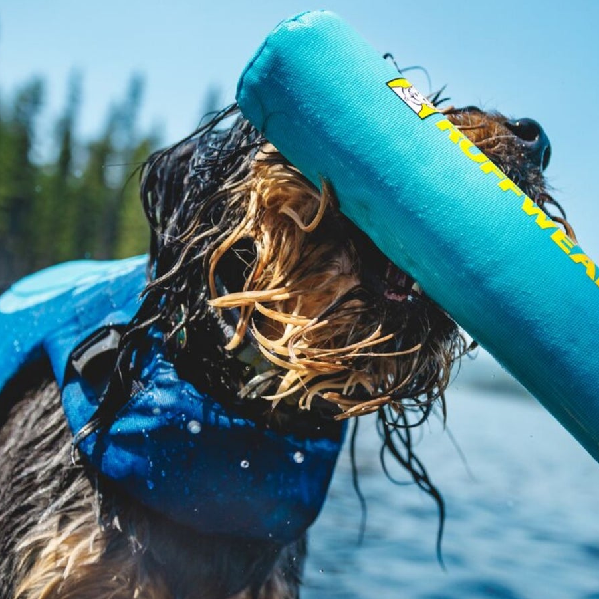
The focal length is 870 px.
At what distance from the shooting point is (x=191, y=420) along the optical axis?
7.96 feet

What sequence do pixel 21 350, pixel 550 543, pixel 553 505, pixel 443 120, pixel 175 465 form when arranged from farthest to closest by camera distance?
pixel 553 505 → pixel 550 543 → pixel 21 350 → pixel 175 465 → pixel 443 120

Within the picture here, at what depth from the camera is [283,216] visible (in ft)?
7.18

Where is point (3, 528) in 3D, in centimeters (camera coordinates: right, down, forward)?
(-99, 77, 288)

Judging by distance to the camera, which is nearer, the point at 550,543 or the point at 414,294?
the point at 414,294

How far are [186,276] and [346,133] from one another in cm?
63

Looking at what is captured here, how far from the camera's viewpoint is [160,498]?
98.8 inches

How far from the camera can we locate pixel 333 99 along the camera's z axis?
2.04 metres

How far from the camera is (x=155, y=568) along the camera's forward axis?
266cm

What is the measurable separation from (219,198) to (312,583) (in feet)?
18.5

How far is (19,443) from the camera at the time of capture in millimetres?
3059

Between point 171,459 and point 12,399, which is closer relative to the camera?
point 171,459

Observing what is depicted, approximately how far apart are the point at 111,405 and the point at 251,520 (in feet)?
1.76

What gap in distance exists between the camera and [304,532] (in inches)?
112

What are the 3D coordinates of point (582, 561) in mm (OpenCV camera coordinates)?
(3081, 2848, 9302)

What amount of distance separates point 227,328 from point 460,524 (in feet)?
27.9

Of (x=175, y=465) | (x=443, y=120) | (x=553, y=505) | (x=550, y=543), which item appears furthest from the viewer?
(x=553, y=505)

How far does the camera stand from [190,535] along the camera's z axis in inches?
105

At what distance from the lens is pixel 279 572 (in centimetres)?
307

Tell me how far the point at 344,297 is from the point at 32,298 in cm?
179

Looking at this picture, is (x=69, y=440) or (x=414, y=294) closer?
(x=414, y=294)

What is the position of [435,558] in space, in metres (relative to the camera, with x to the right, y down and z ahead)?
(1.32, 2.52, 8.35)

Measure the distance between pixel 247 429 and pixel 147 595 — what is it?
682mm
